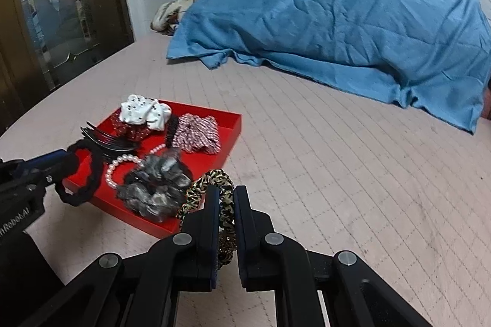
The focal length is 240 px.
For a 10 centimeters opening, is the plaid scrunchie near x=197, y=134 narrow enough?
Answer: Yes.
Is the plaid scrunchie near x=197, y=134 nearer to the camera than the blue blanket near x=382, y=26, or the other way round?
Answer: The plaid scrunchie.
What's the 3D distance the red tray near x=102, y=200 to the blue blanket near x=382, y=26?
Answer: 65.8 centimeters.
